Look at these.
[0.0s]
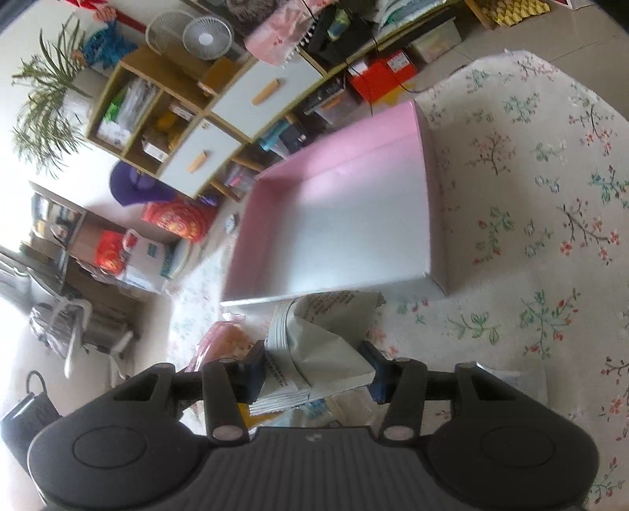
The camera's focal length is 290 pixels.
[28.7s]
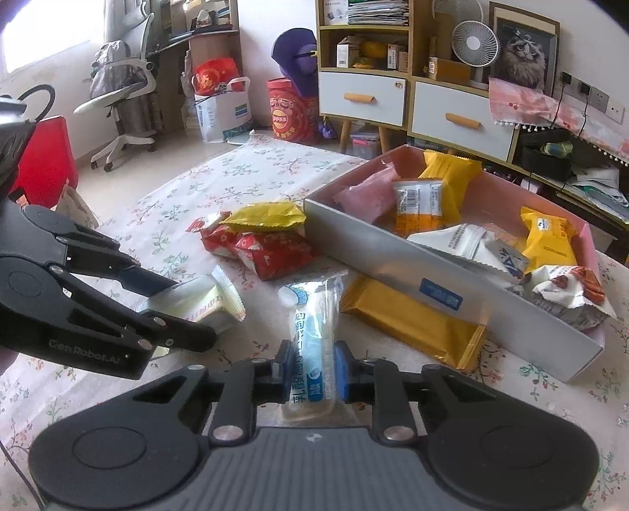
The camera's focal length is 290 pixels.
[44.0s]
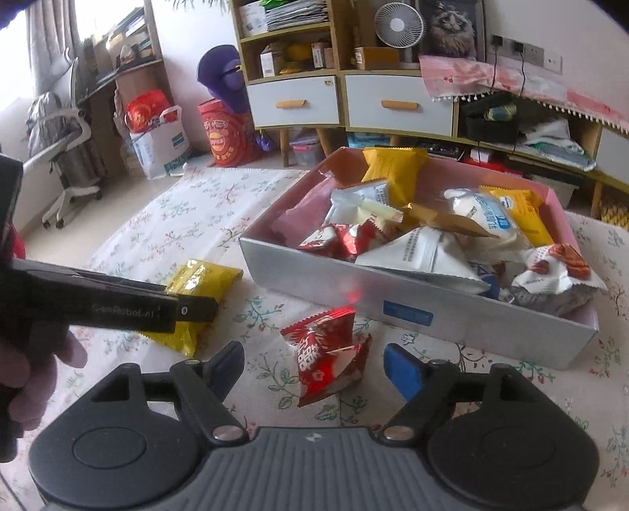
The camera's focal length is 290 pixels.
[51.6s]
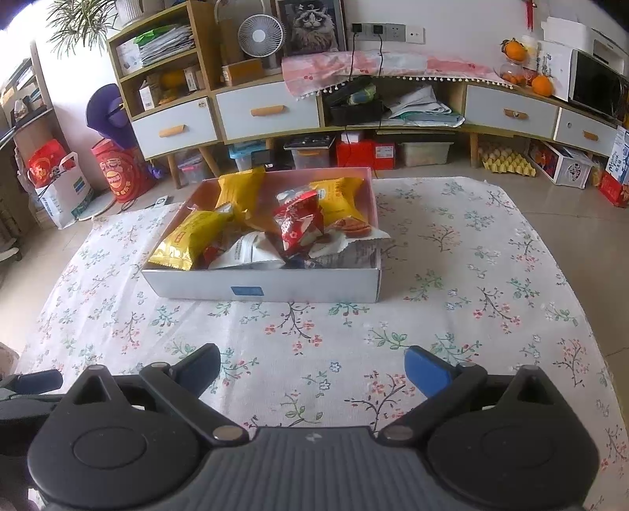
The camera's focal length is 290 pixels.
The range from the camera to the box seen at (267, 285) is 271 mm.
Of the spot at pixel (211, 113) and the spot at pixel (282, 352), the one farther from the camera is the spot at pixel (211, 113).
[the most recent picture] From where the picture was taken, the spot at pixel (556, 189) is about 960 mm away.
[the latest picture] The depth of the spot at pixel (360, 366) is 234 mm.
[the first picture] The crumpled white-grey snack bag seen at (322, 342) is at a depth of 120 mm.
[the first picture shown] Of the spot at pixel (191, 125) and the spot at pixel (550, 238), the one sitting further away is the spot at pixel (191, 125).
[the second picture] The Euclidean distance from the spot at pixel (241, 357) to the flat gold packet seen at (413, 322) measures 115 mm.
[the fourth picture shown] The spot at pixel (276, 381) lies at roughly 232 mm from the camera.
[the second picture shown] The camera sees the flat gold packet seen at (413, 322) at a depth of 182 mm.
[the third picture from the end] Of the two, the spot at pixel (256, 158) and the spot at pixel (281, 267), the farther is the spot at pixel (256, 158).
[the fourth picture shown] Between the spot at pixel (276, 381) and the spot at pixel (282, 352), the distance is 28 mm.
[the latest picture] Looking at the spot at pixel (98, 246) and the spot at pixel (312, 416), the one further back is the spot at pixel (98, 246).
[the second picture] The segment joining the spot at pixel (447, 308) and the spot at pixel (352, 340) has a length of 70 mm.
